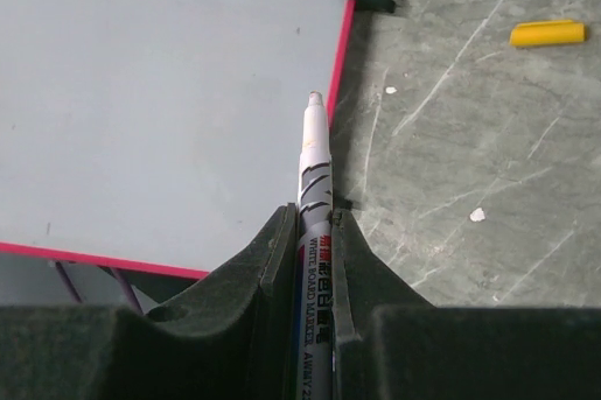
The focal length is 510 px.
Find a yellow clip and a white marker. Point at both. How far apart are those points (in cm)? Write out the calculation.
Yellow clip: pixel (540, 33), depth ≈ 30.5 cm
White marker: pixel (313, 399), depth ≈ 9.1 cm
Difference in the image plane ≈ 17.4 cm
Depth difference = 30.5 - 9.1 = 21.4 cm
Straight-line distance = √(difference in the image plane² + depth difference²) = √(17.4² + 21.4²) = 27.6 cm
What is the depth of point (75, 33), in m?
0.333
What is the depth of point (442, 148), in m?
0.347
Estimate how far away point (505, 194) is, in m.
0.326
